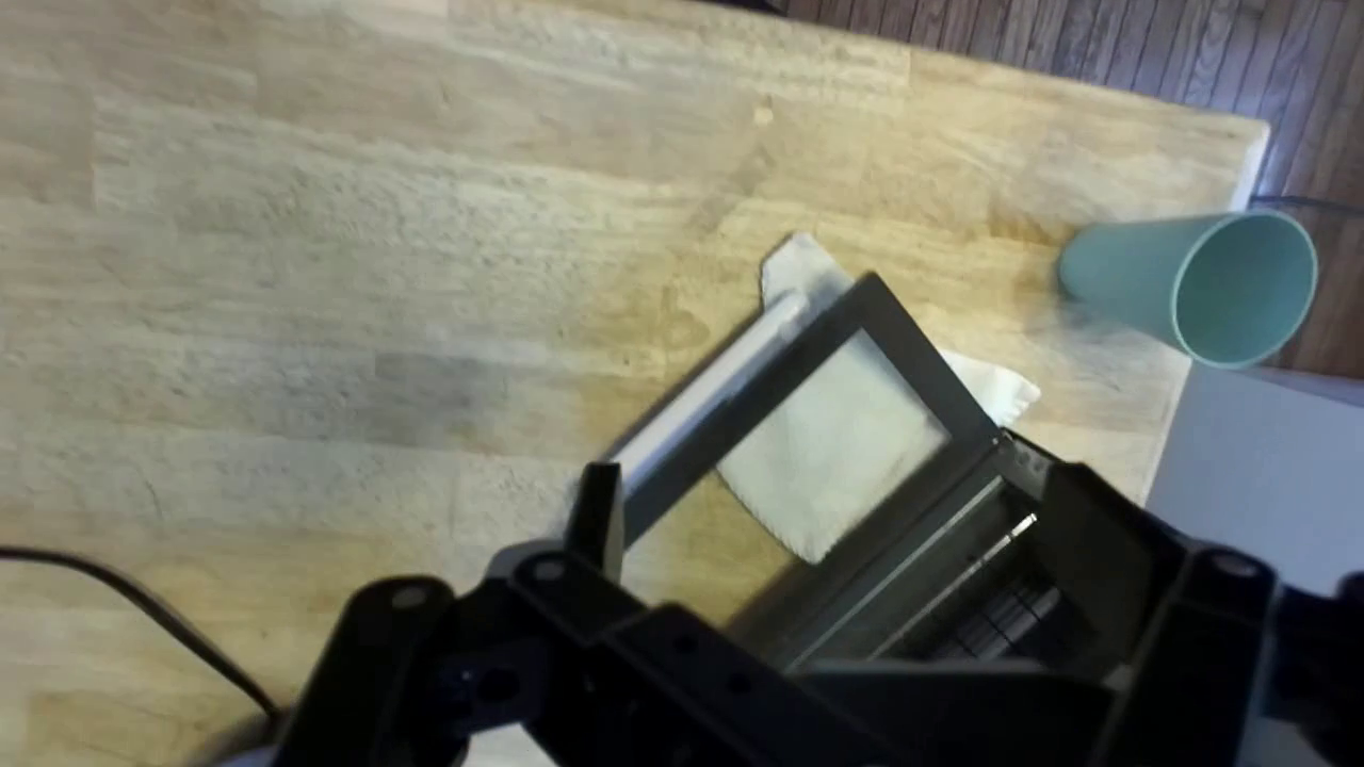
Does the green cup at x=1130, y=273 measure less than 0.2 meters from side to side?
yes

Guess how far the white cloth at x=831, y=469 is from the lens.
Roughly 54.1 centimeters from the viewpoint.

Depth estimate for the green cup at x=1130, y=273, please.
Approximately 47.4 centimeters.

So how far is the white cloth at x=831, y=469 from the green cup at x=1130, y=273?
Best guess: 22.1 centimeters.

